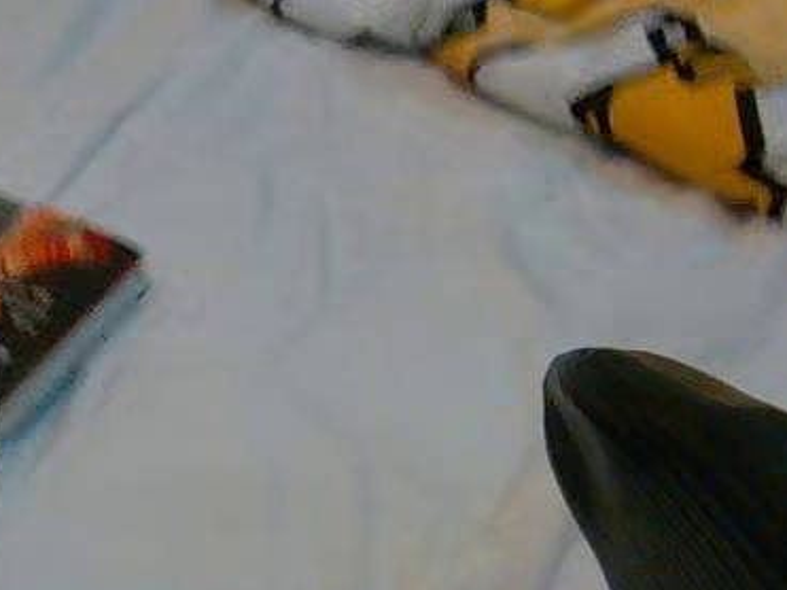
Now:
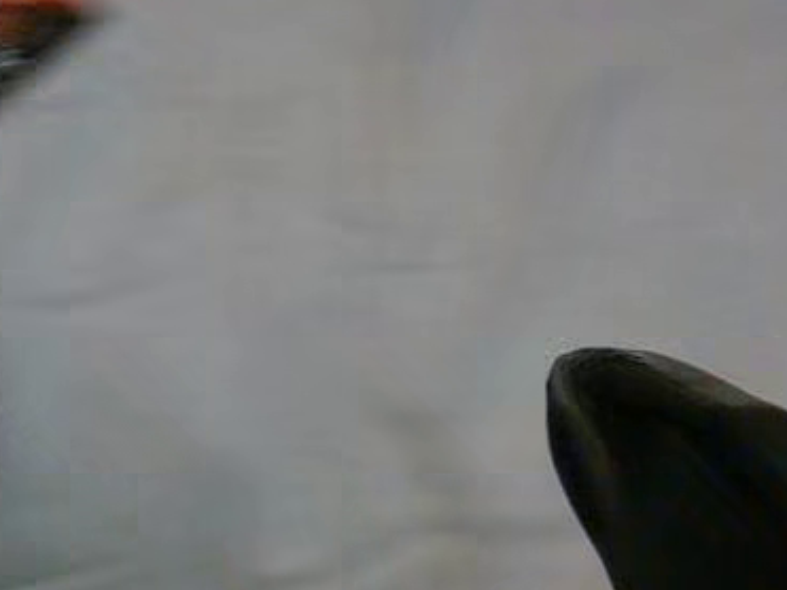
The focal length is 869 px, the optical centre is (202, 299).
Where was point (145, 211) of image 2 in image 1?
out of view
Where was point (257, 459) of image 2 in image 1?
out of view
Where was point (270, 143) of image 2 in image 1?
out of view
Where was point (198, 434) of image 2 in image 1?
out of view
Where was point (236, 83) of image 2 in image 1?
out of view
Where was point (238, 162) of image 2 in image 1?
out of view
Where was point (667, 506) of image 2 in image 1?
on the gripper
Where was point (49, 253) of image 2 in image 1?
out of view
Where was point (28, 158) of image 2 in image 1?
out of view
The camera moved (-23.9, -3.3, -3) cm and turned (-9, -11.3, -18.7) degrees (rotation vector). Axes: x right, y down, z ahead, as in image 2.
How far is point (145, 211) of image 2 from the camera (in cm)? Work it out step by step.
In image 1: out of view, so can't triangulate
Depth by eye ≈ 33.8 cm
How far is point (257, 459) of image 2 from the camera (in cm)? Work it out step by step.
In image 1: out of view, so can't triangulate
Depth by eye ≈ 28.2 cm
